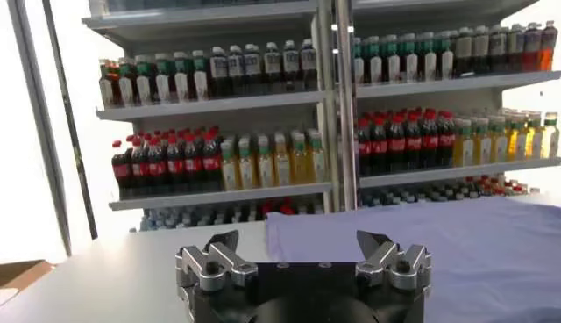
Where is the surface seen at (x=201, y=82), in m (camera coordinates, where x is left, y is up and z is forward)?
(0.309, 0.327, 1.126)

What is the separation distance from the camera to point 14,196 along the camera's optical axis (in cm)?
183.9

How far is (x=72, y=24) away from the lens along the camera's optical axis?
1.562 metres

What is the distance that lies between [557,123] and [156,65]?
1.648 metres

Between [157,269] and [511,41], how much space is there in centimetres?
148.9

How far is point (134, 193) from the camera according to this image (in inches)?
46.05

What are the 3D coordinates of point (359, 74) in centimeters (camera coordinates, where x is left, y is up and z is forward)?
(-31.8, 36.7, 115.5)

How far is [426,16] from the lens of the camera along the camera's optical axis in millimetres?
1309

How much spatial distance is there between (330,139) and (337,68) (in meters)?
0.272

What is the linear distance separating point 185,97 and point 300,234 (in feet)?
2.689

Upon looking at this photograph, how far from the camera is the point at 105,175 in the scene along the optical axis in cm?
169.7

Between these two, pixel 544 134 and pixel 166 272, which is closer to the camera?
pixel 166 272

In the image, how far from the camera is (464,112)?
1.432 meters

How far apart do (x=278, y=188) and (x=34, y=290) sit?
814 mm

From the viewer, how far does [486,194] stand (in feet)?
4.066

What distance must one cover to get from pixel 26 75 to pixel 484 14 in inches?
98.04

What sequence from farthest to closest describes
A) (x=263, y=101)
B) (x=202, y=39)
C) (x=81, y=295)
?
(x=202, y=39)
(x=263, y=101)
(x=81, y=295)

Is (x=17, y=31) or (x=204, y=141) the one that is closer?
(x=204, y=141)

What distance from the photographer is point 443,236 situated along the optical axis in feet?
1.638

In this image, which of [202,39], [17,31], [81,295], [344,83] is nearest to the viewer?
[81,295]

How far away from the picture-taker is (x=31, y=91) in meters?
1.683

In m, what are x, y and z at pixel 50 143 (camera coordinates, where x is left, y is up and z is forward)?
(1.406, 0.138, 1.750)

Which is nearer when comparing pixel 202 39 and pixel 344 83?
pixel 344 83
